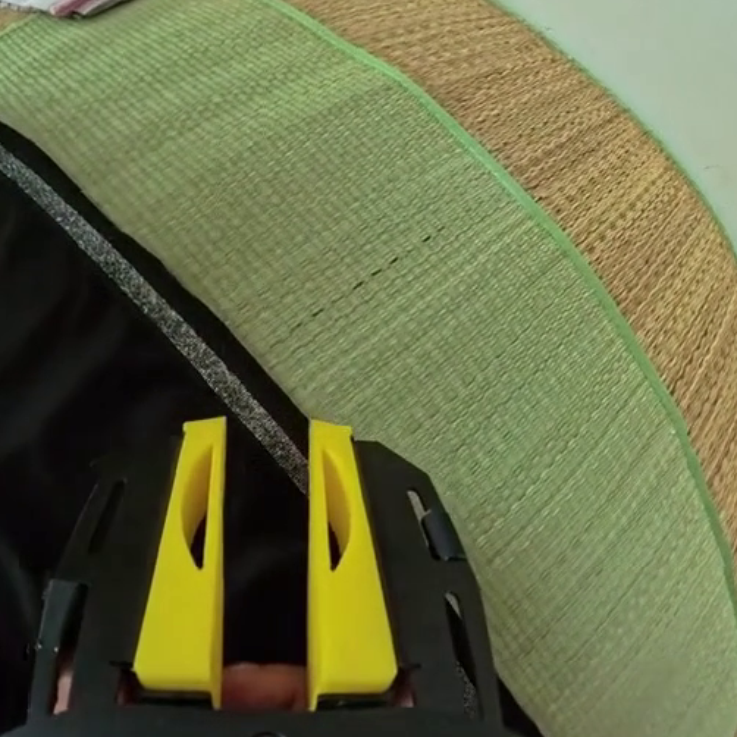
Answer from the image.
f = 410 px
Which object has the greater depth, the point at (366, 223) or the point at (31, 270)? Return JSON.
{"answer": "point at (366, 223)"}
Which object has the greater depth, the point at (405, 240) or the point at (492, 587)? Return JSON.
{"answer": "point at (405, 240)"}
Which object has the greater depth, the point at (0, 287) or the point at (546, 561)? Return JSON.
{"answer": "point at (546, 561)"}
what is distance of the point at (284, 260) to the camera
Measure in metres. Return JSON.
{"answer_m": 0.23}
